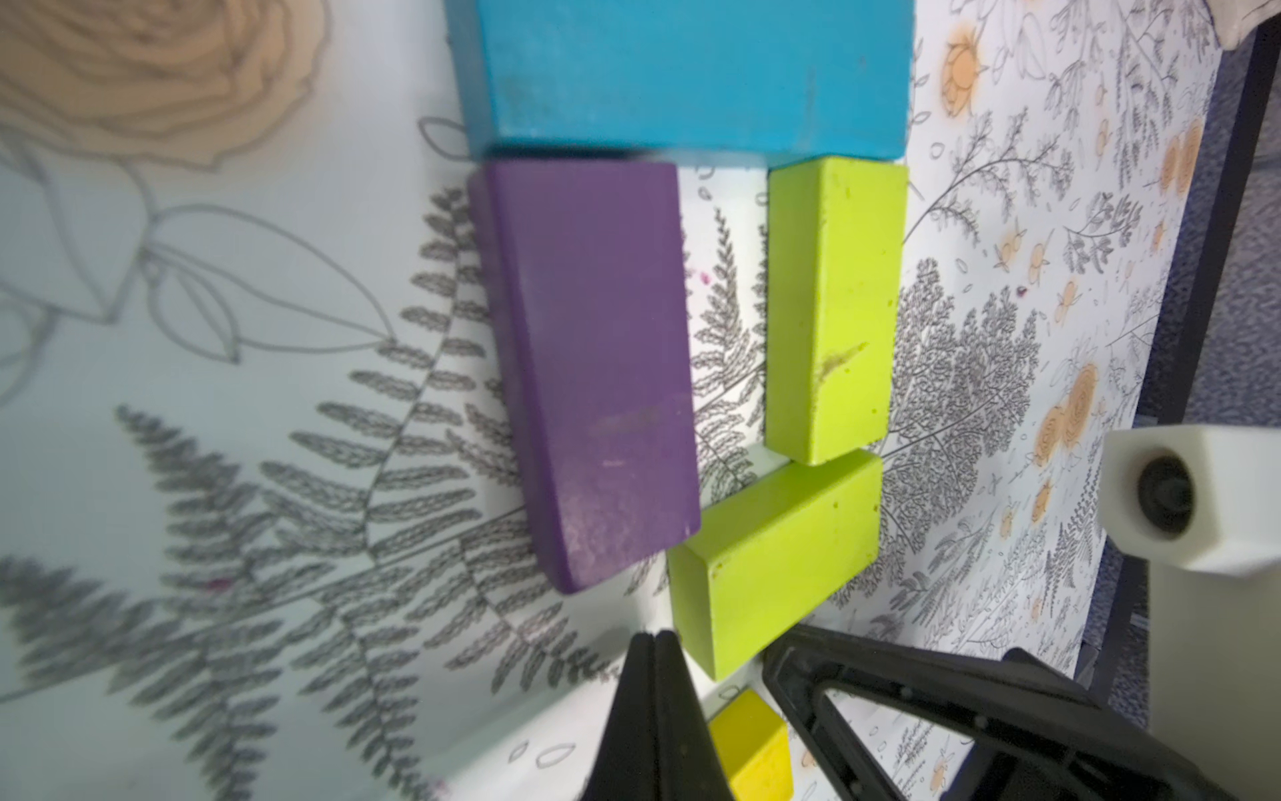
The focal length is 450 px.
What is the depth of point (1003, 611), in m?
0.244
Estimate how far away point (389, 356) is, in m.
0.065
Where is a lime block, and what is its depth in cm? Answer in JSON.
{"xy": [831, 306], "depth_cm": 9.3}
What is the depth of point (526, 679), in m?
0.087
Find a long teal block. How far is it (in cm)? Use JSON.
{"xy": [686, 69], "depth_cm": 6.5}
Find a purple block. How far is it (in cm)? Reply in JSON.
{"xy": [596, 368], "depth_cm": 6.6}
